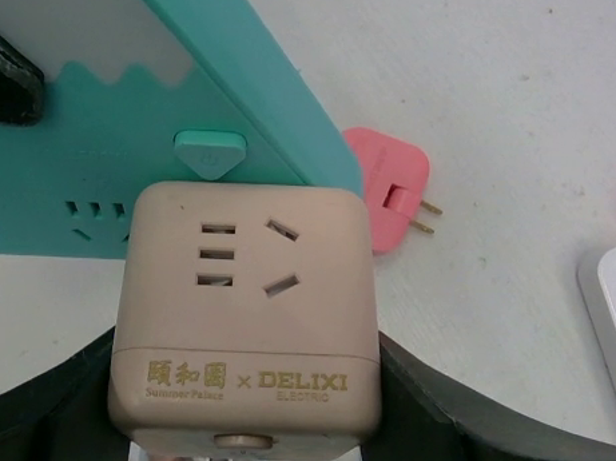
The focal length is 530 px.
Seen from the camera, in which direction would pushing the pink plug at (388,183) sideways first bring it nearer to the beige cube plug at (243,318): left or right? Left.
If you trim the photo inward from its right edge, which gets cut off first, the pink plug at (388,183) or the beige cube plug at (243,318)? The pink plug.
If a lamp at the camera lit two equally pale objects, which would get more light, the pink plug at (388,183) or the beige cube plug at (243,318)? The beige cube plug.
